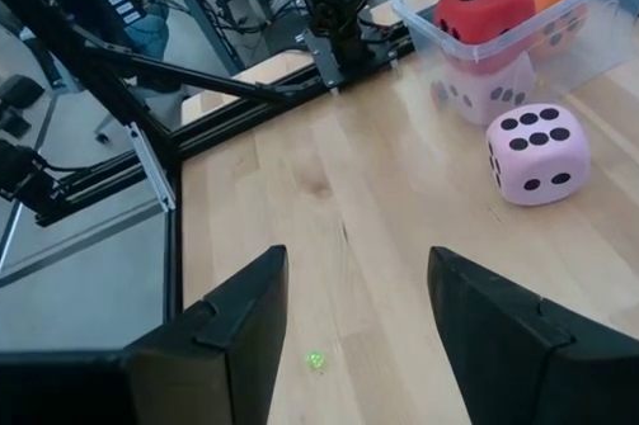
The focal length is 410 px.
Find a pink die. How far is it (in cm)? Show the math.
Position in the image: (536, 138)
Edge pixels: (525, 105), (552, 200)
Apparent size = sqrt((552 - 525)^2 + (200 - 105)^2) = 99 px
Real size: about 10.3 cm
Depth = focal length * real size / apparent size = 410 * 10.3 / 99 = 42.7 cm
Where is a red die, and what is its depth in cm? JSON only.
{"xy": [485, 4], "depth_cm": 41.7}
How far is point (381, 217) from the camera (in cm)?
50.7
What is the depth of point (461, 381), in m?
0.088
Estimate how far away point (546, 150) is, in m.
0.390
